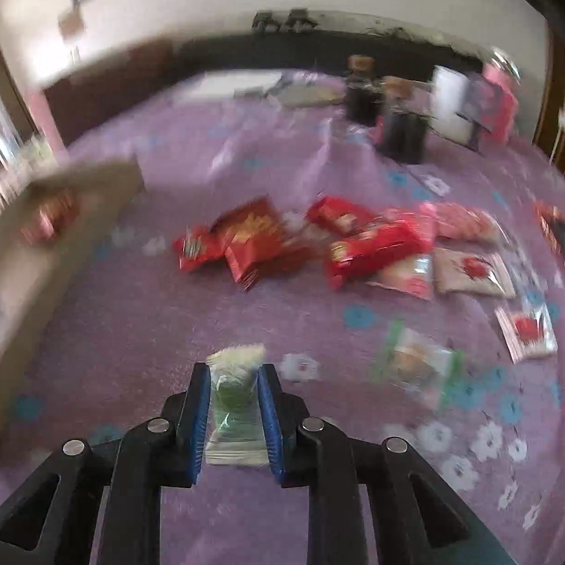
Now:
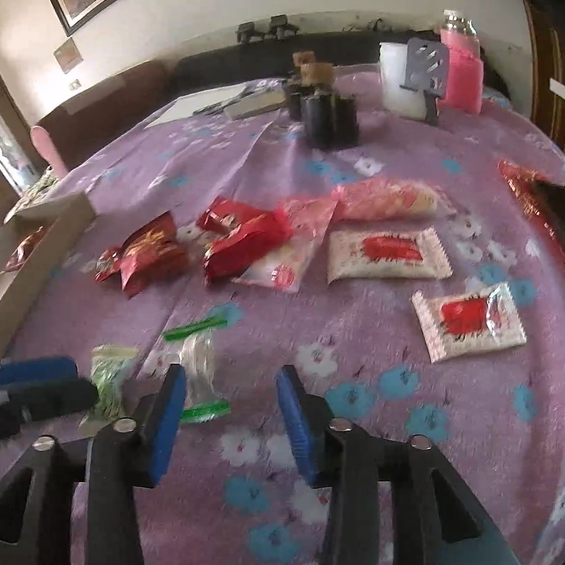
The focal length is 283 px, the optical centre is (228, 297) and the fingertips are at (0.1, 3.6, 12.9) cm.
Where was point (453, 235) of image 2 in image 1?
[509, 262]
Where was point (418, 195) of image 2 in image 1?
[490, 224]
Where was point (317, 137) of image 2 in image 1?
[391, 147]
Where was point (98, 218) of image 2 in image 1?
[147, 189]
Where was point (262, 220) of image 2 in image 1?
[398, 228]
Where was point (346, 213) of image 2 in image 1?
[440, 230]
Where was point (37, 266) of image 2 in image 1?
[85, 239]
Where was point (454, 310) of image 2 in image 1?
[523, 324]
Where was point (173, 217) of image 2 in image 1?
[270, 203]
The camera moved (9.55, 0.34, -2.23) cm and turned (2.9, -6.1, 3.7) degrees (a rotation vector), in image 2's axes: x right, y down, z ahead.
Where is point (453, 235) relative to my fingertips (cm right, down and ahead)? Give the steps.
Match in image 1: (509, 262)
Lens distortion: too large to triangulate
Depth ~ 14.3 cm
Right of the camera ~ 15.3 cm
Down from the camera ~ -4.2 cm
From the fingertips = (right, down, depth) - fingertips = (15.3, -4.2, 14.3) - (0.1, 3.6, 12.9) = (15.2, -7.8, 1.4) cm
Between the fingers? no
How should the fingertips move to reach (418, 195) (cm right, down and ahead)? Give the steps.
Match in image 1: (490, 224)
Lens distortion: too large to triangulate
Depth ~ 15.6 cm
Right of the camera ~ 13.3 cm
Down from the camera ~ -7.2 cm
From the fingertips = (right, down, depth) - fingertips = (13.3, -7.2, 15.6) - (0.1, 3.6, 12.9) = (13.2, -10.8, 2.7) cm
Between the fingers? no
